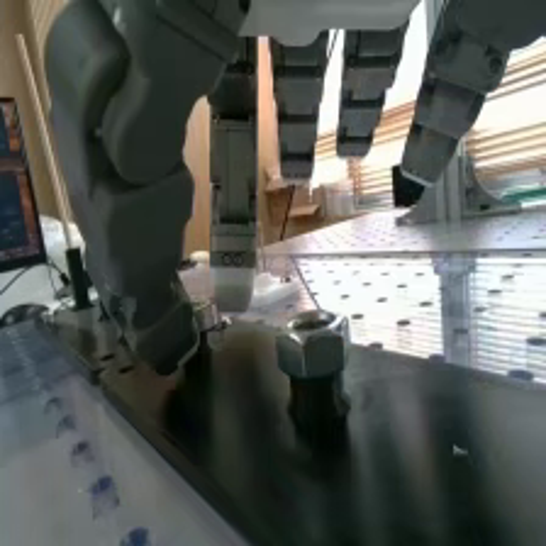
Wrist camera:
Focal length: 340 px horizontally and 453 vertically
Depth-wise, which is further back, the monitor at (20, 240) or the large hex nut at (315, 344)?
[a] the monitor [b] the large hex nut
a
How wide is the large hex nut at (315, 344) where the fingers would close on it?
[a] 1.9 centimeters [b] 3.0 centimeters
a
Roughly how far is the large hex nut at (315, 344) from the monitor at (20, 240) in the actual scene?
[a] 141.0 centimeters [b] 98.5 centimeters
b
